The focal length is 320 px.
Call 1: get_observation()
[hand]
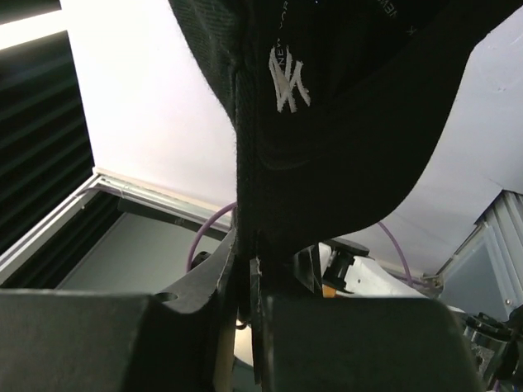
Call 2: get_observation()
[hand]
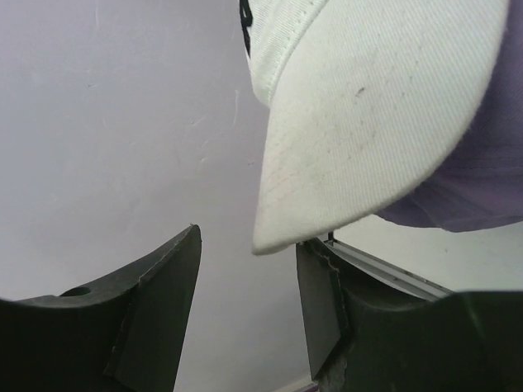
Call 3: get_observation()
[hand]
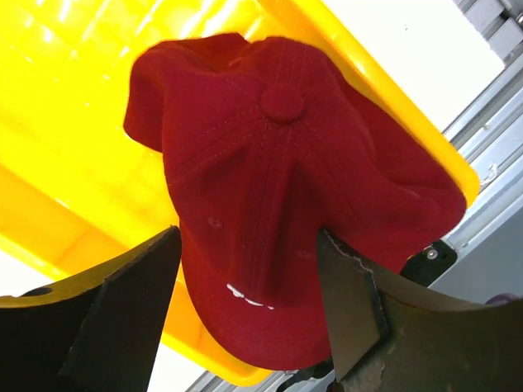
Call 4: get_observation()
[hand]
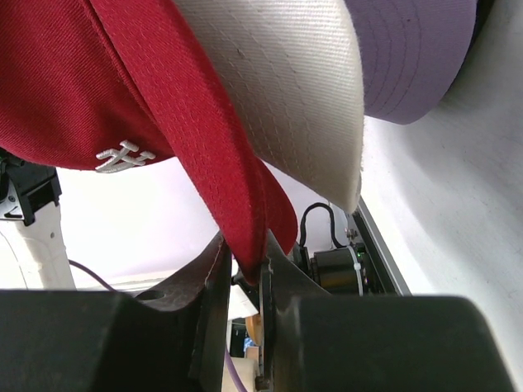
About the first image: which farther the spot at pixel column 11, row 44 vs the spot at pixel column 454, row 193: the spot at pixel column 11, row 44
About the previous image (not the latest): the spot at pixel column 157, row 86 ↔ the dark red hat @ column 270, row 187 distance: 0.077 m
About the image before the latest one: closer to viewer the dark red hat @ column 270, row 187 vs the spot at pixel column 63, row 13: the dark red hat @ column 270, row 187
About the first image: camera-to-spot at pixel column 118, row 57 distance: 0.676 m
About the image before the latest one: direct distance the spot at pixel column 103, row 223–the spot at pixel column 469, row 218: 0.330 m
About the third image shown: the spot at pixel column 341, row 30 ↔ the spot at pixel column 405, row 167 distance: 0.086 m
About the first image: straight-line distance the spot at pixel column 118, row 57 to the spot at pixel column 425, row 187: 0.691 m
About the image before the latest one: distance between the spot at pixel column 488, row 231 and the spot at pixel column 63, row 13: 0.393 m
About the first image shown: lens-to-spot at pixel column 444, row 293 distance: 0.720 m
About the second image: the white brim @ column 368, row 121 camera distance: 0.085 m
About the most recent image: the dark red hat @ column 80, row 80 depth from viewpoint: 0.124 m
